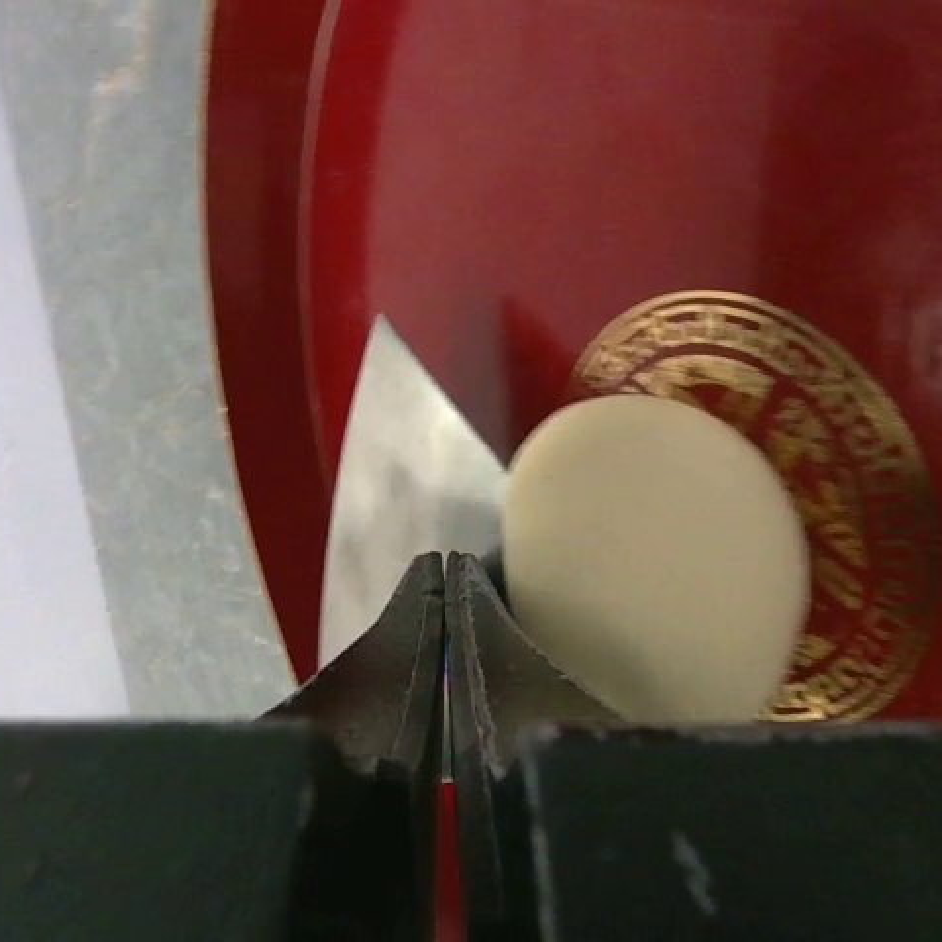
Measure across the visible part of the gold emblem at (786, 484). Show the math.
True size ~ 6.4 cm
Edge pixels: (673, 294), (904, 682)
Size in the image = sqrt((904 - 673)**2 + (682 - 294)**2) = 452 px
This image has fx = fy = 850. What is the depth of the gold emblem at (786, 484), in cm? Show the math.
Distance from the camera = focal length * true size / size in the image = 850 * 6.4 / 452 = 12.0 cm
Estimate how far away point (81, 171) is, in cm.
41.6
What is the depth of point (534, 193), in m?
0.151
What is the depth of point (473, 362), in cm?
17.7
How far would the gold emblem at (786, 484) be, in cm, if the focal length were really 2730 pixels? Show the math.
Distance from the camera = focal length * true size / size in the image = 2730 * 6.4 / 452 = 38.7 cm
